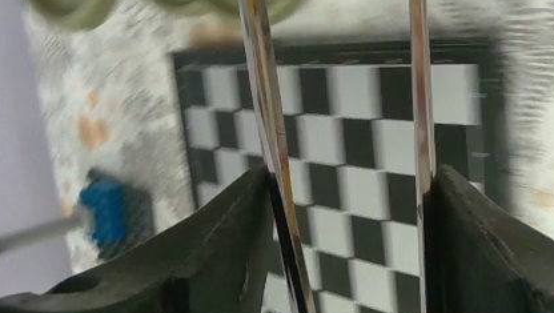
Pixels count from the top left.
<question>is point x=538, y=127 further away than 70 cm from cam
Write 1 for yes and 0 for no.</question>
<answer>0</answer>
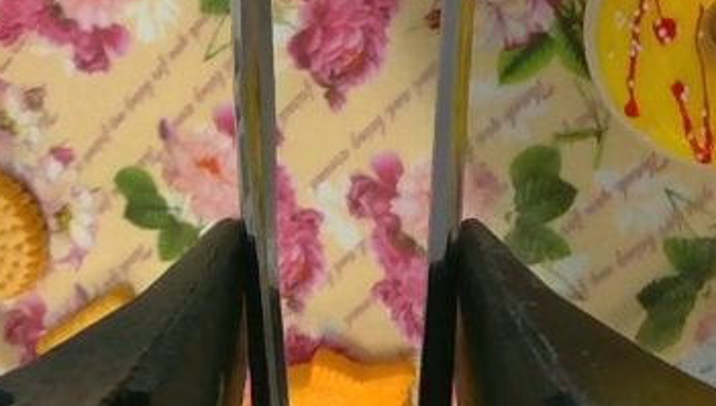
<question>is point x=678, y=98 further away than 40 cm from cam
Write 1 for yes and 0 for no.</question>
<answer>0</answer>
